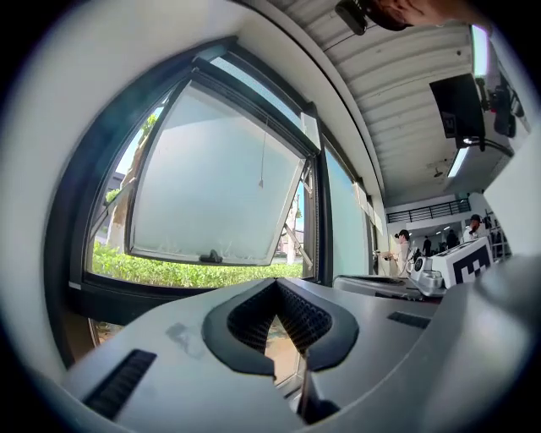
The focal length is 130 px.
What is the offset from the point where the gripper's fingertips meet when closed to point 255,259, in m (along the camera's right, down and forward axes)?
(-0.115, 0.217, 0.660)

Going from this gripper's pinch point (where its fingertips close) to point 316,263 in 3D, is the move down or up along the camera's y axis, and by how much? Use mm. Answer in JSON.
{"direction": "down", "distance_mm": 176}

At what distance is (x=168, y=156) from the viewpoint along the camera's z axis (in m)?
0.403

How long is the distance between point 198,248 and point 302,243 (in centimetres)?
54.9

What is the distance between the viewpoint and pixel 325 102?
944mm

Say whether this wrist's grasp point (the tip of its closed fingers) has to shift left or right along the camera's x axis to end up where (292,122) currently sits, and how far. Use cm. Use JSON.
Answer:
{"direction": "right", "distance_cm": 9.5}

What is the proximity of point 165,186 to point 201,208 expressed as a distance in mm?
182

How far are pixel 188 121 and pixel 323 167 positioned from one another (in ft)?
2.472

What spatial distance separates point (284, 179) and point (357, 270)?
4.642ft

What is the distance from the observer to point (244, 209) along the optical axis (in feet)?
2.198

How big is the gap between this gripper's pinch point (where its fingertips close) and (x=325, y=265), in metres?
0.564

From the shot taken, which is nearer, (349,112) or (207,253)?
(207,253)

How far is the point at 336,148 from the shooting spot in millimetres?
1413

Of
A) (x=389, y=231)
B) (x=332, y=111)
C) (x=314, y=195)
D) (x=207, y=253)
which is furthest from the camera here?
(x=389, y=231)

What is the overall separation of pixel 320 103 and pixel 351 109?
39.4 cm

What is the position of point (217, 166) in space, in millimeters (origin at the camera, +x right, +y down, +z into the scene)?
(-252, -228, 537)

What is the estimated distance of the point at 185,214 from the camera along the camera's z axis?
0.498 m

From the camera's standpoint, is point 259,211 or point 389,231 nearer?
point 259,211

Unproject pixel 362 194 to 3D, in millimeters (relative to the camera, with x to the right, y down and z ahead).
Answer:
(1543, -364, 1934)

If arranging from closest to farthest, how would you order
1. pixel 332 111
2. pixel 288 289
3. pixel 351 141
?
1. pixel 288 289
2. pixel 332 111
3. pixel 351 141

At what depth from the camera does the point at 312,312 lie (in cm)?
6.5

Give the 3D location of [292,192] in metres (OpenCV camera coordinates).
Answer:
(0.125, -0.154, 0.817)

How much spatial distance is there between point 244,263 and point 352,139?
179.7 cm

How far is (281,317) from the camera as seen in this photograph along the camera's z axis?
0.307ft

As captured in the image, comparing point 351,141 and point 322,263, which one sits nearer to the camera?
point 322,263

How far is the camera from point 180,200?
0.474 m

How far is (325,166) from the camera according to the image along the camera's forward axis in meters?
0.757
